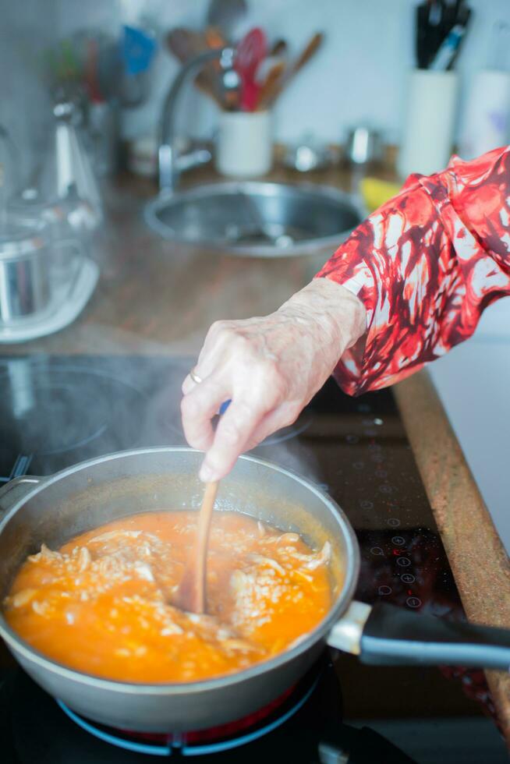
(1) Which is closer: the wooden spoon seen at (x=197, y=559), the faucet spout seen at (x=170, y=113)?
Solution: wooden spoon
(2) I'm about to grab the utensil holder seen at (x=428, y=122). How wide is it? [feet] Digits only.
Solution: 0.3
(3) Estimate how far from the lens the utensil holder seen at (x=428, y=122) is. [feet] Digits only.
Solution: 6.8
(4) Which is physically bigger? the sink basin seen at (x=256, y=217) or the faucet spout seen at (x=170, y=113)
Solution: sink basin
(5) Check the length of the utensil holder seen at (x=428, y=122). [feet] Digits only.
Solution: 0.6
